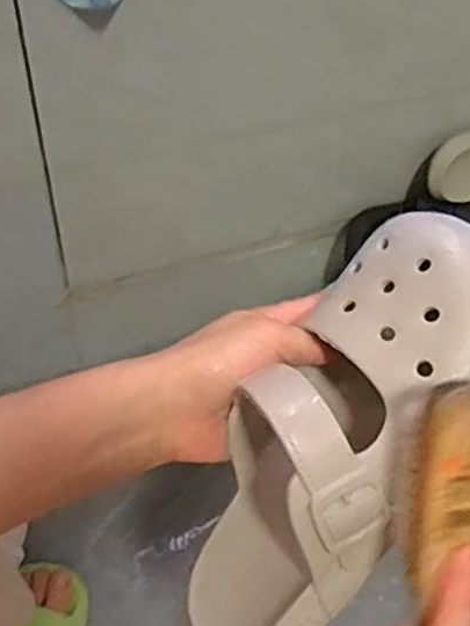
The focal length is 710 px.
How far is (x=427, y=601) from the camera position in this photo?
0.29 m

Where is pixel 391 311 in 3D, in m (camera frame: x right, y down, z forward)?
(0.075, 0.000, 0.343)

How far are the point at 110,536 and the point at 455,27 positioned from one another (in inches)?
25.59

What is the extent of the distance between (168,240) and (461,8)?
0.37 meters

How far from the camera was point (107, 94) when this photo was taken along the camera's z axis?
589mm

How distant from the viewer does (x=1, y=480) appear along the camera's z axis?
1.045 ft

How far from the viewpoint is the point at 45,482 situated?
0.33m

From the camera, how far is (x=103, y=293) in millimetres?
819

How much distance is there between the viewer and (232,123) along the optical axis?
2.249 ft

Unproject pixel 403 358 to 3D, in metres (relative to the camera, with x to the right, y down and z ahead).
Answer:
(0.078, 0.022, 0.330)

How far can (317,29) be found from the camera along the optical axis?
630 mm

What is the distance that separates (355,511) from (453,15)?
542mm

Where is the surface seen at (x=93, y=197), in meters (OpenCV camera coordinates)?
(-0.137, -0.110, 0.685)

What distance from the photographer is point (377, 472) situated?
314 mm

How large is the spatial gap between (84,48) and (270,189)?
0.30 m

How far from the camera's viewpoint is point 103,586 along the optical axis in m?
0.78
